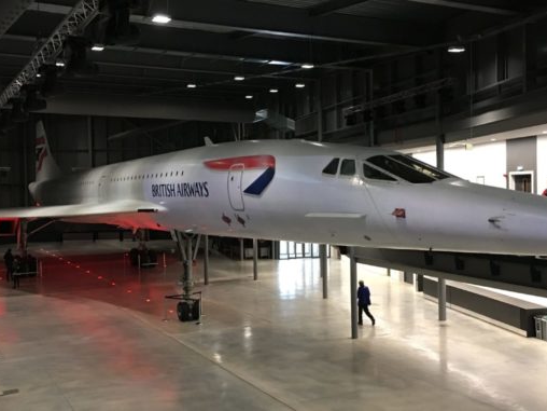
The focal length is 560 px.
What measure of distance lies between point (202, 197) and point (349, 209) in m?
4.26

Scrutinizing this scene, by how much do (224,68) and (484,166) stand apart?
9600 mm

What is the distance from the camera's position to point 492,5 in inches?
524

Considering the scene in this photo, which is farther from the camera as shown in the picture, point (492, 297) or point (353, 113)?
point (353, 113)

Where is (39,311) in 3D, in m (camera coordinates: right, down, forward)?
(-6.33, 2.85, 14.79)

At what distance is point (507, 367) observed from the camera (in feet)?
35.3

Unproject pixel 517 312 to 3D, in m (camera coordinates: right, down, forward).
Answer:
(5.69, 2.50, 13.49)

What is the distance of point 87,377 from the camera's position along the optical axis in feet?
31.0

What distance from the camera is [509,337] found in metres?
13.0

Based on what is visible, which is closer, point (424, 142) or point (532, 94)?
point (532, 94)

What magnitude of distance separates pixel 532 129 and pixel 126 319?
1130 centimetres

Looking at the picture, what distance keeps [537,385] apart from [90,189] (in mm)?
15512

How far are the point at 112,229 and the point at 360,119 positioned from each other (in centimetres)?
2395

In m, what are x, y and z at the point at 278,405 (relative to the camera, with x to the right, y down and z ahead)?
(0.07, 2.98, 8.40)

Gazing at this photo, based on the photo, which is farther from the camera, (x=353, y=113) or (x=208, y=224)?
(x=353, y=113)

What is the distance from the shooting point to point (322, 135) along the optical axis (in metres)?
21.6

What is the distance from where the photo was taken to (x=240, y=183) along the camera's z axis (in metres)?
11.0

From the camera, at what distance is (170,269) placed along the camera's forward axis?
23.2 meters

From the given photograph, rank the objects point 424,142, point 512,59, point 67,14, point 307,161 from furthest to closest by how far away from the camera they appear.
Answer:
point 424,142, point 512,59, point 67,14, point 307,161

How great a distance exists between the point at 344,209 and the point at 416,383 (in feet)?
10.8

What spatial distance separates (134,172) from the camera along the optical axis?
1628cm

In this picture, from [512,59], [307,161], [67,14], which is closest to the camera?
[307,161]

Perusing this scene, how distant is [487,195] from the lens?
753cm
